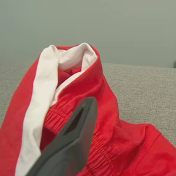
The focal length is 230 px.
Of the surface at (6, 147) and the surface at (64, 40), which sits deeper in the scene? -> Looks like the surface at (64, 40).
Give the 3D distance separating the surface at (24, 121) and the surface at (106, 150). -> Straight line: 0.07 metres.
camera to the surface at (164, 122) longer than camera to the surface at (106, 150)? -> yes
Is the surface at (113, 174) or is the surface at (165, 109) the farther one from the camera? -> The surface at (165, 109) is the more distant one.
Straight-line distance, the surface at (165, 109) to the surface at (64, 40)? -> Close to 0.58 metres.
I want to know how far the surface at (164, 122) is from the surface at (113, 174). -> Around 0.12 metres.
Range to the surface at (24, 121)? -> 0.19 metres.
